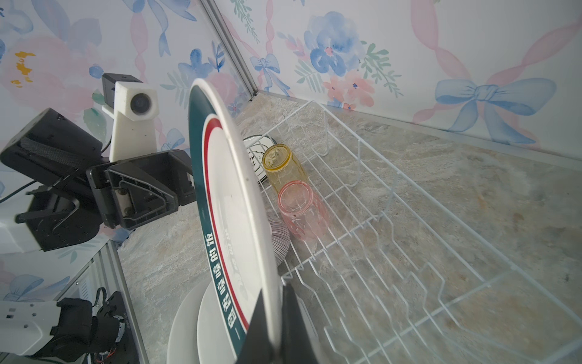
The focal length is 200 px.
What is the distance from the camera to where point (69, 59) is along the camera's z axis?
1.570ft

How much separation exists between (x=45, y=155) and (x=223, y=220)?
0.21 m

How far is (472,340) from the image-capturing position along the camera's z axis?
0.26 metres

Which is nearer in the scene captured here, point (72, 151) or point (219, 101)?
point (219, 101)

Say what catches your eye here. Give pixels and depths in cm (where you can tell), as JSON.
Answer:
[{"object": "pink tumbler", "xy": [299, 208], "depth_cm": 32.9}, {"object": "ribbed bowl", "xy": [279, 236]}, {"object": "yellow tumbler", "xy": [280, 164], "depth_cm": 39.5}]

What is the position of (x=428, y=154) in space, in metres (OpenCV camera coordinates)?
(0.304, -0.051, 0.404)

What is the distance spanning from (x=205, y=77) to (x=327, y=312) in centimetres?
73.6

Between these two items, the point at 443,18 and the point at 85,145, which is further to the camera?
the point at 443,18

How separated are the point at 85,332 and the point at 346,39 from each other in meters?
0.78

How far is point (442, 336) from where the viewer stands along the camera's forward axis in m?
0.27

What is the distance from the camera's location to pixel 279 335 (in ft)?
0.21

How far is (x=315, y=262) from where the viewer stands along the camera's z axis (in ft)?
1.26

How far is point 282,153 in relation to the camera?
40.6 centimetres

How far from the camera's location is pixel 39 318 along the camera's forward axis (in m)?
0.35

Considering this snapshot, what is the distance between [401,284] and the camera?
31.9 cm

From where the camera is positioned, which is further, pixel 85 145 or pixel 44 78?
pixel 44 78

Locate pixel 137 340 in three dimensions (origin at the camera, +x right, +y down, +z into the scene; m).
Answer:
(-0.305, 0.328, 0.451)

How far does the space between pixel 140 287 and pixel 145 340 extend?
0.417 feet
